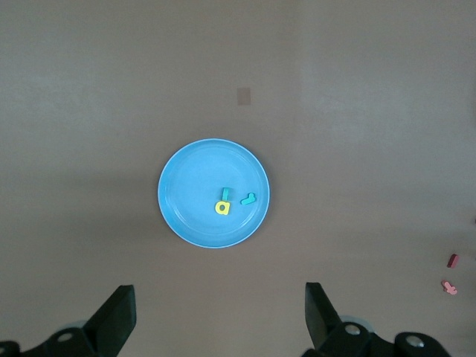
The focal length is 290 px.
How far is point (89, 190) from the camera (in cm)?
52.8
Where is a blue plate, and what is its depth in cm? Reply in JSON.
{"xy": [205, 181], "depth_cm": 52.6}
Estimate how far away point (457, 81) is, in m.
0.51
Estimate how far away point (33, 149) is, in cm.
51.4
